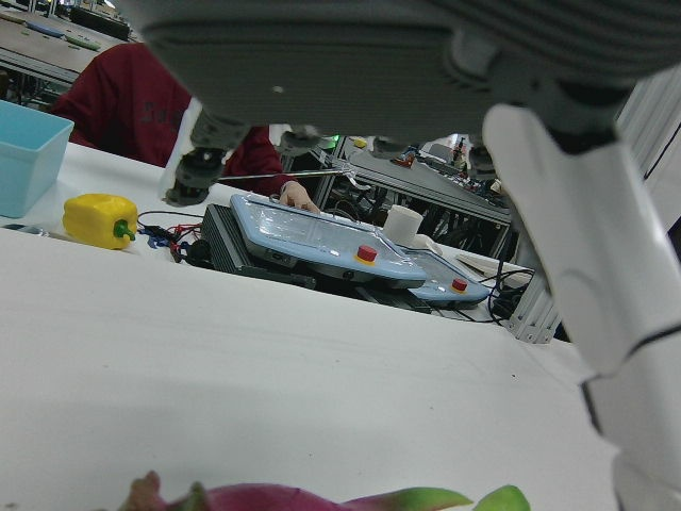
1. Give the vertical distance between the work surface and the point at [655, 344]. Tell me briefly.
The point at [655, 344] is 0.224 m above the work surface.
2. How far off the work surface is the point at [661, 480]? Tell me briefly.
The point at [661, 480] is 0.202 m above the work surface.
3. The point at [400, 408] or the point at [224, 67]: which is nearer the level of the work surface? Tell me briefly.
Of the point at [400, 408] and the point at [224, 67], the point at [400, 408] is lower.
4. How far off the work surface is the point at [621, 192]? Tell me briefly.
Relative to the work surface, the height of the point at [621, 192] is 0.242 m.
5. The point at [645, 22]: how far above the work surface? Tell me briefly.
Measured up from the work surface, the point at [645, 22] is at 0.262 m.
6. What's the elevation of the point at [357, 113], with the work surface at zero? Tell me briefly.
The point at [357, 113] is 0.238 m above the work surface.
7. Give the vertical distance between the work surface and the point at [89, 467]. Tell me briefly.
The point at [89, 467] is 0.000 m above the work surface.
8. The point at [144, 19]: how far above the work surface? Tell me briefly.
Relative to the work surface, the height of the point at [144, 19] is 0.240 m.
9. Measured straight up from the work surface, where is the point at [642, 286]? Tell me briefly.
Measured up from the work surface, the point at [642, 286] is at 0.231 m.
